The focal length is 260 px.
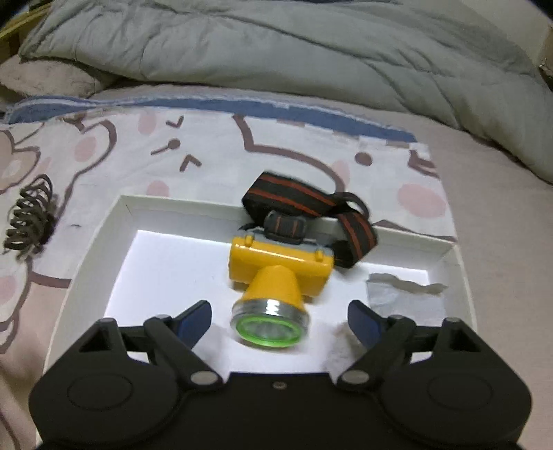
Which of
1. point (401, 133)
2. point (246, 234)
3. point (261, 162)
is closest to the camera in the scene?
point (246, 234)

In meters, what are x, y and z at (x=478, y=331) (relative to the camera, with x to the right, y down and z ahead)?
(0.234, 0.108, 0.224)

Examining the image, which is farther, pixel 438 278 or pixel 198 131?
pixel 198 131

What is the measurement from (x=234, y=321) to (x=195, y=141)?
0.240m

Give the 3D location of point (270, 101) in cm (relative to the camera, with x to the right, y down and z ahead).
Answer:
(-1.9, -23.9, 39.8)

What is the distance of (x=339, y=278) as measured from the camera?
0.757 feet

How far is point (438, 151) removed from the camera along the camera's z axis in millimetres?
409

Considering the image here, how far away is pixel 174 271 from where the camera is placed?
0.218m

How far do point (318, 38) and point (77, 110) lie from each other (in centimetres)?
48.9

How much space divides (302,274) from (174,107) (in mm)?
320

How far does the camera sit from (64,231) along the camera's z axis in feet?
0.732

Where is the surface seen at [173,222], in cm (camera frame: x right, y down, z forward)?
(-10.0, -1.6, 22.4)

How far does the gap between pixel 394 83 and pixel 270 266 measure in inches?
19.35

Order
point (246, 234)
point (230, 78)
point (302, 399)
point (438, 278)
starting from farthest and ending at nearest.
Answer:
1. point (230, 78)
2. point (438, 278)
3. point (246, 234)
4. point (302, 399)

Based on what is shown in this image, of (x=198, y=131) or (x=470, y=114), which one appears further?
(x=470, y=114)

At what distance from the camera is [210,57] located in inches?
15.89

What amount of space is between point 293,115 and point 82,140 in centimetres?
33.9

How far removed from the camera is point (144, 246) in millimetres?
228

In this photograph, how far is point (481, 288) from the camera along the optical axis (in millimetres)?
256

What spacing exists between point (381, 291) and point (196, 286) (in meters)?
0.163

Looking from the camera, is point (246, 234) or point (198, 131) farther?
point (198, 131)

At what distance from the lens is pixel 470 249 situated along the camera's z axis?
288mm

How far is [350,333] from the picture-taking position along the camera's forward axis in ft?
0.665
